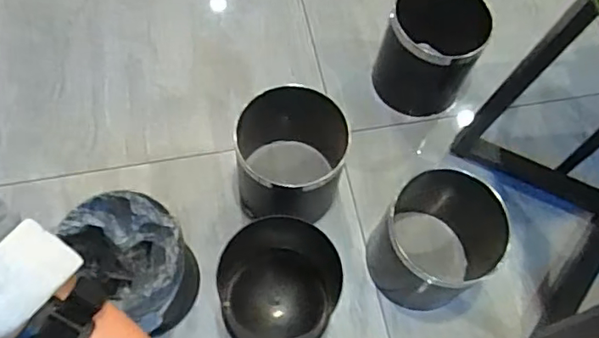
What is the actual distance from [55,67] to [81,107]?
0.439 feet

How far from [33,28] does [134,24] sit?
26.2 cm

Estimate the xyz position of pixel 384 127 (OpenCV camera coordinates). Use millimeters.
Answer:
(206, -100, 1346)

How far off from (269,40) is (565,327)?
3.125 feet

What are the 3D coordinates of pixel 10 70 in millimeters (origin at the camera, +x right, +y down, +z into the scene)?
(-730, -248, 1405)

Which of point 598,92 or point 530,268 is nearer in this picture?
point 530,268

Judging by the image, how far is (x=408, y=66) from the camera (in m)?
1.294

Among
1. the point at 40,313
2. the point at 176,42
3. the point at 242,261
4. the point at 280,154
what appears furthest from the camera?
the point at 176,42

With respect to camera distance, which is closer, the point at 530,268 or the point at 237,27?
the point at 530,268

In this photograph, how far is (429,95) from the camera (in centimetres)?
131.6

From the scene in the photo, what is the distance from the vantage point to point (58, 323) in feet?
1.080

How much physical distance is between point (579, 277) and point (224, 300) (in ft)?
2.526

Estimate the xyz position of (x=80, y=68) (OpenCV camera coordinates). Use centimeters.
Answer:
(-54.5, -25.0, 138.1)

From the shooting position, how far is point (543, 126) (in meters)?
1.320

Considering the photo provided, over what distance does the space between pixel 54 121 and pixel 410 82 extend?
86.1 cm

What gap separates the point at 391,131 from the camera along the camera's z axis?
134.5 centimetres

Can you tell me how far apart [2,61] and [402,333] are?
1.174 m

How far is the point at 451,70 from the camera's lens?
1259mm

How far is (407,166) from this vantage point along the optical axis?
1347 millimetres

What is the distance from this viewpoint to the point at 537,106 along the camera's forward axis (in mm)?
1337

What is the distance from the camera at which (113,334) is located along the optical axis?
0.347m

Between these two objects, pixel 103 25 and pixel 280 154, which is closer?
pixel 280 154

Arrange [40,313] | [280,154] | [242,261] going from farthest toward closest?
[280,154], [242,261], [40,313]
